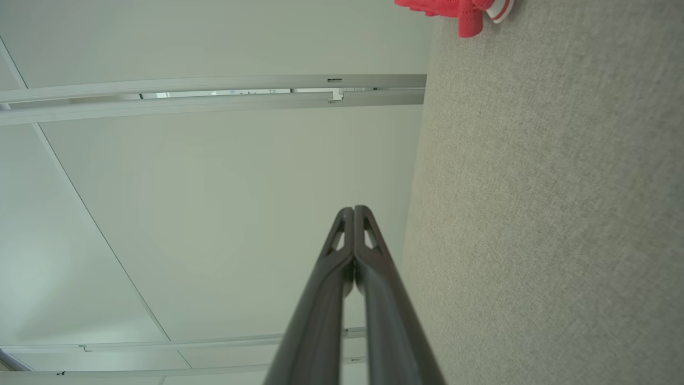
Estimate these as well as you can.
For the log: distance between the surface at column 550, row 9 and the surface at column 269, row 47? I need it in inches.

23.7

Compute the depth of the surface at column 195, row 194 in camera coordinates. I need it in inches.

31.0

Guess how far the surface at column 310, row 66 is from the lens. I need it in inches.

25.7

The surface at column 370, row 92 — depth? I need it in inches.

27.0

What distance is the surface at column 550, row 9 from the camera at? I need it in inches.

5.9

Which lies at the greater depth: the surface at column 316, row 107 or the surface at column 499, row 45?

surface at column 316, row 107

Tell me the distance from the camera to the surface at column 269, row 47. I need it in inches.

24.7

